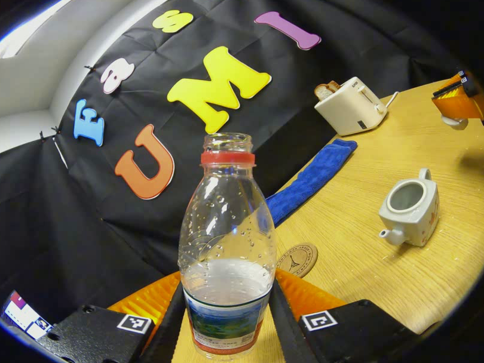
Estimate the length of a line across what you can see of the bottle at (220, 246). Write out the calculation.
Real size ~ 5.4 cm
Edge pixels: (179, 246), (275, 246)
Size in pixels = 275 - 179 = 96 px
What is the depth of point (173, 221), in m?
0.752
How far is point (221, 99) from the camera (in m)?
0.601
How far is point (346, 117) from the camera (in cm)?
45.0
